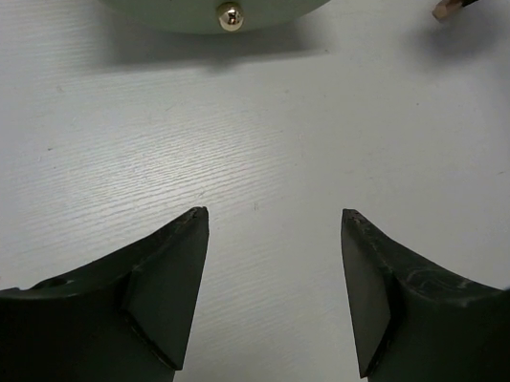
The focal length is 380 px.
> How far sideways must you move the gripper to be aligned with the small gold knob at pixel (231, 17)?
Best guess: 4.1 centimeters left.
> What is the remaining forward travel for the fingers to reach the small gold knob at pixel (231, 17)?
20.4 centimeters in the pointing direction.
